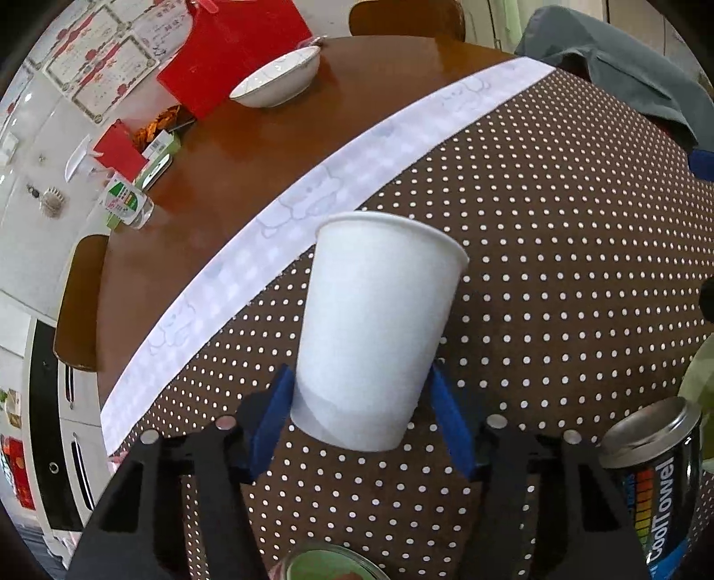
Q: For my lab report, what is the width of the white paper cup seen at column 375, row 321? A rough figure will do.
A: I'd put it at 6 cm.
